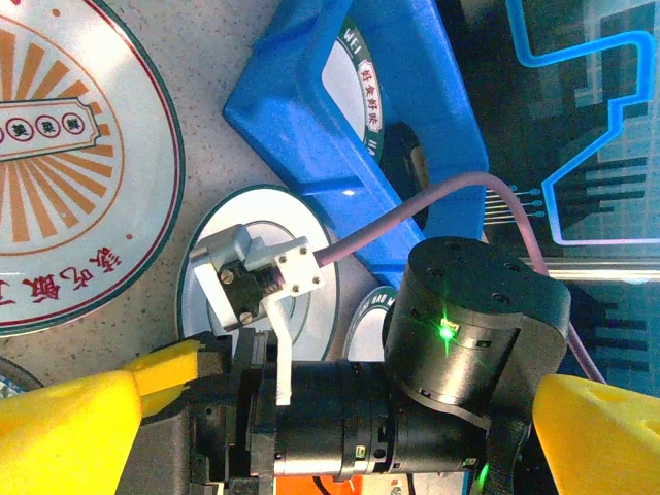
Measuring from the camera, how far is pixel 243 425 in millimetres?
178

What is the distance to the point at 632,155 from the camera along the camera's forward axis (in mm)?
642

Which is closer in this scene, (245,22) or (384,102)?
(245,22)

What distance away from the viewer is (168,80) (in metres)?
0.265

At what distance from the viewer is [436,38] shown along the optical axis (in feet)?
1.403

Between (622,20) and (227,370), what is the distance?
23.57 inches

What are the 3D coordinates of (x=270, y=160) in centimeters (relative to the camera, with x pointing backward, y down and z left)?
(-33.3, -7.2, 4.9)

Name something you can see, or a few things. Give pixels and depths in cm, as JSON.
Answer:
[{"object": "sunburst plate", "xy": [62, 175], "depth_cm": 20.7}, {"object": "grey-white plate", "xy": [263, 206], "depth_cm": 32.0}]

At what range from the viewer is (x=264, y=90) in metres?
0.268

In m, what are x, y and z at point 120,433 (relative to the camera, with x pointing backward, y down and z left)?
(-0.086, 0.041, 0.046)

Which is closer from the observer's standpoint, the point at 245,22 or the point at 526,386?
the point at 526,386

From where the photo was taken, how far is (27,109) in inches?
7.67

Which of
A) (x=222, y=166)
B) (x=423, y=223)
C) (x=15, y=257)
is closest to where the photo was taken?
(x=15, y=257)

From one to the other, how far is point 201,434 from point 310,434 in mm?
49

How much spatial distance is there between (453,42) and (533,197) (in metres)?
0.373

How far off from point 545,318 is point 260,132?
0.756 ft

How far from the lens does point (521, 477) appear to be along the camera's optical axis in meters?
0.176

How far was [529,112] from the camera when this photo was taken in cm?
62.8
